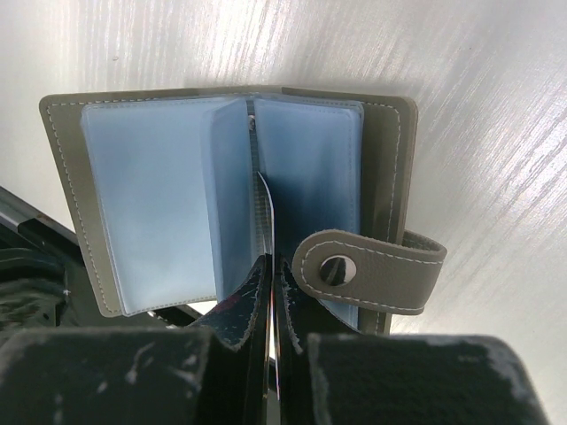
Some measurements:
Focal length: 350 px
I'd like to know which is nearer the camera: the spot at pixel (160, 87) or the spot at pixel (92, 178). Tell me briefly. The spot at pixel (92, 178), I think.
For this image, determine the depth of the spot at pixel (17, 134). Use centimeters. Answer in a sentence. The camera is 22.1 cm from the spot at pixel (17, 134).
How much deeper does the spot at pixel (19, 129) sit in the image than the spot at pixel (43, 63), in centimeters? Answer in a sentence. Depth difference is 3.0 cm.
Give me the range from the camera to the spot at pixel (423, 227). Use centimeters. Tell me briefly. Somewhere near 14.2 cm.
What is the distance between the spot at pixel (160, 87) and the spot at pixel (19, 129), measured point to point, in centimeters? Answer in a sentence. I get 12.2 cm.
